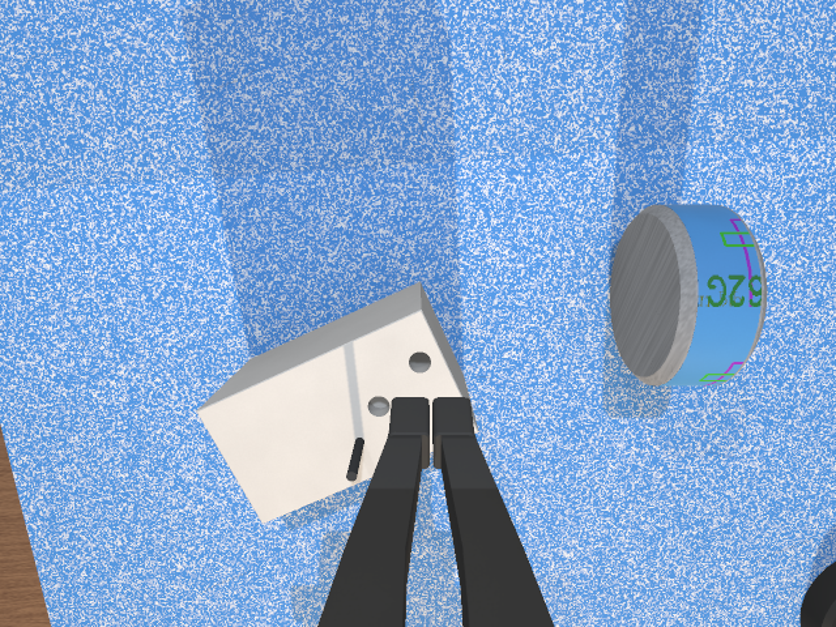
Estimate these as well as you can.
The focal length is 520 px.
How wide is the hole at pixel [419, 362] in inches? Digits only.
0.4
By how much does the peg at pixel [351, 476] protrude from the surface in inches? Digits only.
1.2
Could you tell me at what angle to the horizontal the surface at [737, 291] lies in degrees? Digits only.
11
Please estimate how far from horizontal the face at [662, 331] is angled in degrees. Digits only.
90
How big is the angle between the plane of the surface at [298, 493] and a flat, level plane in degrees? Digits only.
0
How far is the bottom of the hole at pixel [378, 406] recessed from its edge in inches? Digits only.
0.4
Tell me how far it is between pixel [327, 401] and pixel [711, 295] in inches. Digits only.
6.4
